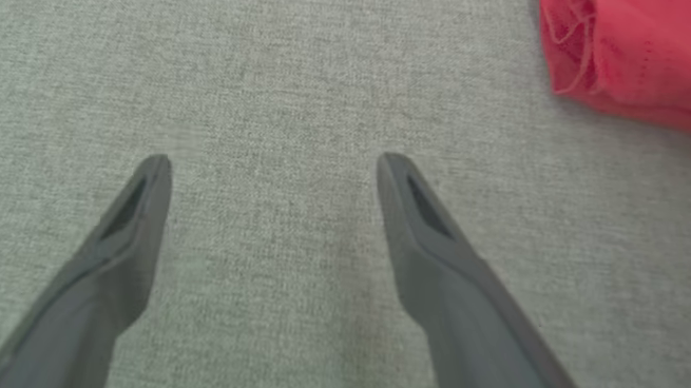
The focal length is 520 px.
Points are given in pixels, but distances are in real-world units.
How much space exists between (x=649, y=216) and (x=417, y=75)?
0.080 metres

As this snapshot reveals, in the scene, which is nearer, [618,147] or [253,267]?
[253,267]

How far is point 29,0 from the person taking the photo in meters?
0.172

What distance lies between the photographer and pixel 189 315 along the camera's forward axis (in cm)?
12.8

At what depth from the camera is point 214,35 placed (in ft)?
0.567

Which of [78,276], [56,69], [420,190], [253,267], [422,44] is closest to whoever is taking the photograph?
[78,276]

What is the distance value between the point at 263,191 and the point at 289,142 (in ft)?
0.061

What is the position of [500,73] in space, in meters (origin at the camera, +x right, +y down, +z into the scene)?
(0.052, -0.041, 0.180)

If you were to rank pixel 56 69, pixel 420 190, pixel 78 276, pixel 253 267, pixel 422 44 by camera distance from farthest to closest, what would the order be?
1. pixel 422 44
2. pixel 56 69
3. pixel 253 267
4. pixel 420 190
5. pixel 78 276

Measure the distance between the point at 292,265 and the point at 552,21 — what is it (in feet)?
0.416

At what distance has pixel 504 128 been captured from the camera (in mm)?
169

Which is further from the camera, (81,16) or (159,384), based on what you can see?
(81,16)

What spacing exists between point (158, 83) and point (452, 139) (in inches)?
3.77

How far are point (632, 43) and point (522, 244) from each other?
66 mm

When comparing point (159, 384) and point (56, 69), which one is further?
point (56, 69)

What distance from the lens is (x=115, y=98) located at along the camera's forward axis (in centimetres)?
15.5

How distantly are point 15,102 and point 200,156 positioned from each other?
6.5cm

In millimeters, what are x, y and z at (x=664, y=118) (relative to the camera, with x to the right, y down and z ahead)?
(96, -23, 166)

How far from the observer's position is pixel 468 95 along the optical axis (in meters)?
0.174

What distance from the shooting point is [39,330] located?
0.214 ft

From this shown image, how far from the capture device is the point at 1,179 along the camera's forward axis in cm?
13.7

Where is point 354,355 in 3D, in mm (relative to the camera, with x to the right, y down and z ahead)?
(2, 40, 131)

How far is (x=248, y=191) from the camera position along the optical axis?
5.77 inches
